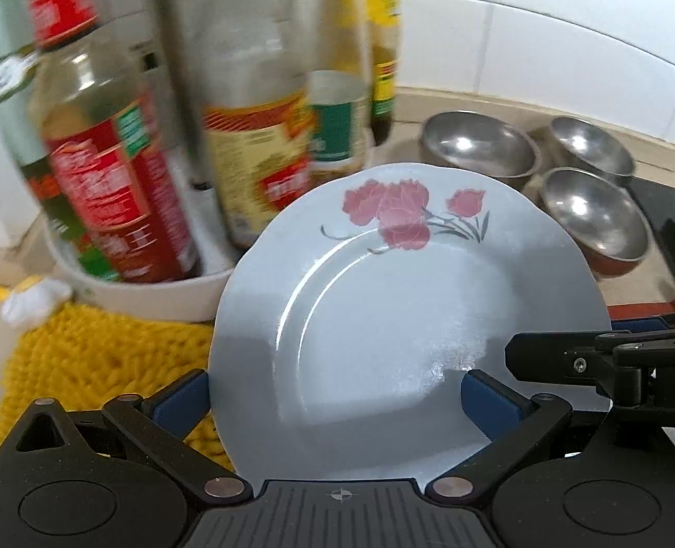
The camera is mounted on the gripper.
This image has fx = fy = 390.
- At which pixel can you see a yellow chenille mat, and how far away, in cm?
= (99, 357), 22.7 cm
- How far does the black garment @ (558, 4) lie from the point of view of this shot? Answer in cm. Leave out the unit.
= no black garment visible
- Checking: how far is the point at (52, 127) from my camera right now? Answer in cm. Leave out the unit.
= 13.3
